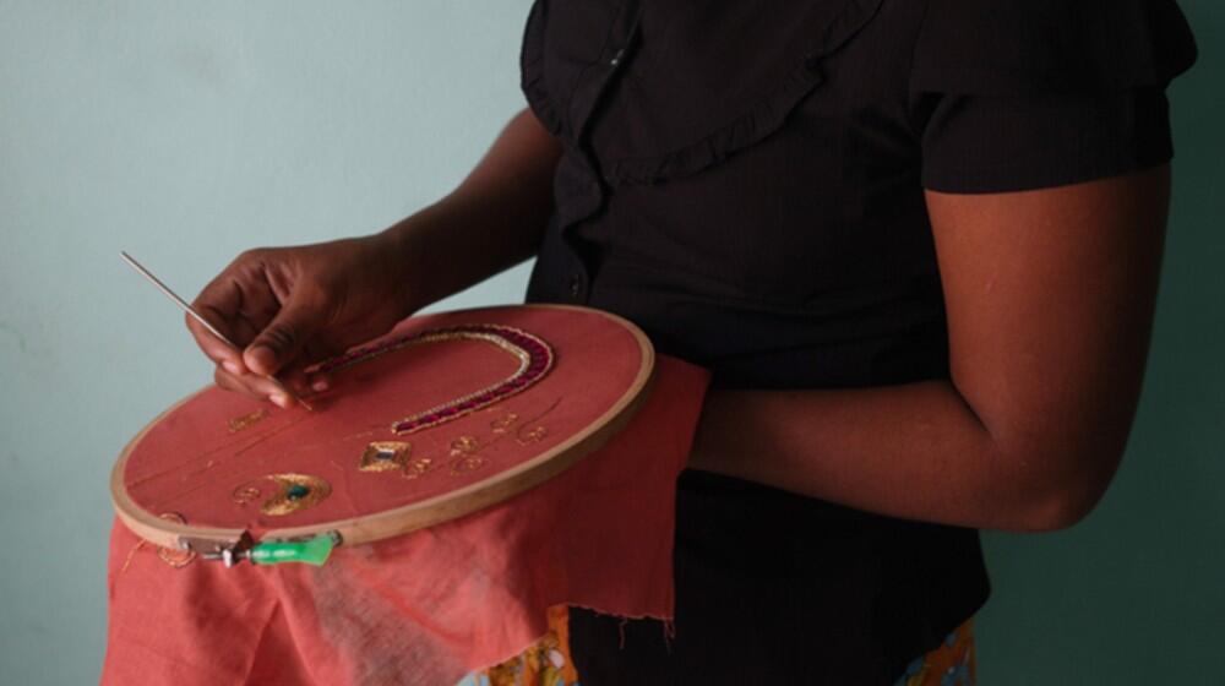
**The embroidery hoop seen at (448, 500) — how long is it? Measure in m. Round it. Answer in JSON.**
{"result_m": 0.24}

**Depth reading at the green plastic clip seen at (294, 551)? Measure in m. Round it. Answer in JSON.**
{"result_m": 0.71}

**Using depth, how far is the embroidery hoop seen at (448, 500) from the embroidery needle seen at (200, 319)? Measure in m. Round it. Answer in JSON.**
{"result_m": 0.25}

**The embroidery hoop seen at (448, 500) or the embroidery needle seen at (200, 319): which one is nearer the camera? Answer in JSON.**
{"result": "embroidery hoop"}

